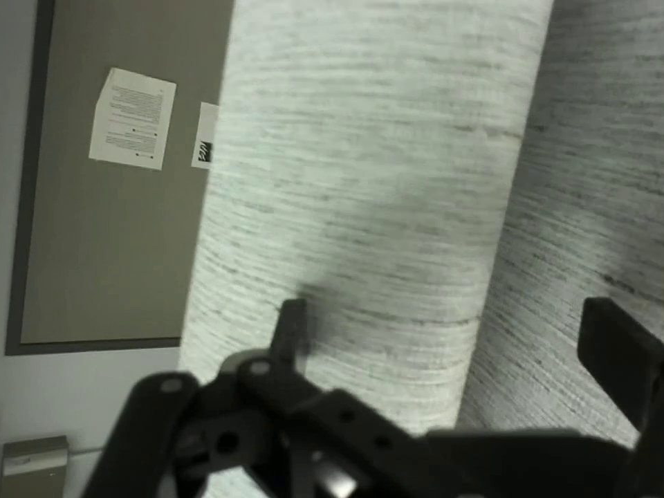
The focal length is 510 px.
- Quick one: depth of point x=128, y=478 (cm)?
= 8.4
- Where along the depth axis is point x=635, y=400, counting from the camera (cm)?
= 12.8
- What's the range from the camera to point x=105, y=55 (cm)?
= 172.2
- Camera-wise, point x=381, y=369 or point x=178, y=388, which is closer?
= point x=178, y=388
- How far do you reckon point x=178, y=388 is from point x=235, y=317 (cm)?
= 6.5
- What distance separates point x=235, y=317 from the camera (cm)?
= 17.1
